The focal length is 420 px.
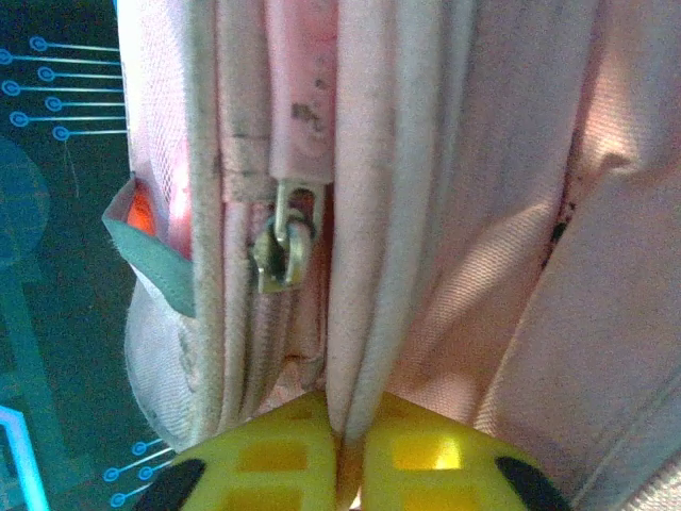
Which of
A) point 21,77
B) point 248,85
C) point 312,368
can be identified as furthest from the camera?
point 21,77

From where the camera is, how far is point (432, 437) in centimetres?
7.1

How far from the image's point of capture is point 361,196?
0.06 m

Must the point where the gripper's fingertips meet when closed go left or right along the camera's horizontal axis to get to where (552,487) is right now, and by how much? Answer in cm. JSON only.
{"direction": "right", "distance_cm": 2.7}

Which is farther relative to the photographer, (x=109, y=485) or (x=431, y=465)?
(x=109, y=485)

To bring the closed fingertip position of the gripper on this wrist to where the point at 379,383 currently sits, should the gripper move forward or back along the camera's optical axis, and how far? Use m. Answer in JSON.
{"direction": "back", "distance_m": 0.022}

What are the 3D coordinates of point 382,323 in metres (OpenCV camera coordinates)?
(0.007, 0.010, 0.068)

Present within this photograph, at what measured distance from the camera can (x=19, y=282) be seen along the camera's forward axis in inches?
19.66

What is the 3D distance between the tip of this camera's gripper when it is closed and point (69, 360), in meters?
0.56

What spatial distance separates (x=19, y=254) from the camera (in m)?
0.50

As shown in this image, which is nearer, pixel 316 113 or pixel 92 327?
pixel 316 113

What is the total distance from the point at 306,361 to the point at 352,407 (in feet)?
0.04

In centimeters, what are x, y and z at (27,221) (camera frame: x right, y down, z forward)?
(-38.5, -4.6, 50.4)

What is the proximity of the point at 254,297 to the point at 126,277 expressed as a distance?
57.0 centimetres

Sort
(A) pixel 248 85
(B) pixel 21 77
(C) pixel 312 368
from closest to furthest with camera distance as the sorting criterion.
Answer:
(A) pixel 248 85
(C) pixel 312 368
(B) pixel 21 77

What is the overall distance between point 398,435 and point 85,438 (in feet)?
2.01

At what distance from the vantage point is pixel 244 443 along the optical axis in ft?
0.23

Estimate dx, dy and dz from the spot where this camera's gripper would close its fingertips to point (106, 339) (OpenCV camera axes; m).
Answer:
(-0.316, 0.071, 0.459)

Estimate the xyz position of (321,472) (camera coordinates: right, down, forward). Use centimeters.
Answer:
(-0.3, 3.1, 6.0)

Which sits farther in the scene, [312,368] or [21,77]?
[21,77]

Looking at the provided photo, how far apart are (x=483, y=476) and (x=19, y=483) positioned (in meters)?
0.64

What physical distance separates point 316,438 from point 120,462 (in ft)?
2.04

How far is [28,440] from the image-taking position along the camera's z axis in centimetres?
50.1

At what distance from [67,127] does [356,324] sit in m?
0.61

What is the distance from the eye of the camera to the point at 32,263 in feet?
1.66

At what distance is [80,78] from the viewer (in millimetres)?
538

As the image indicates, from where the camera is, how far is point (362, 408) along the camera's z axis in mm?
72
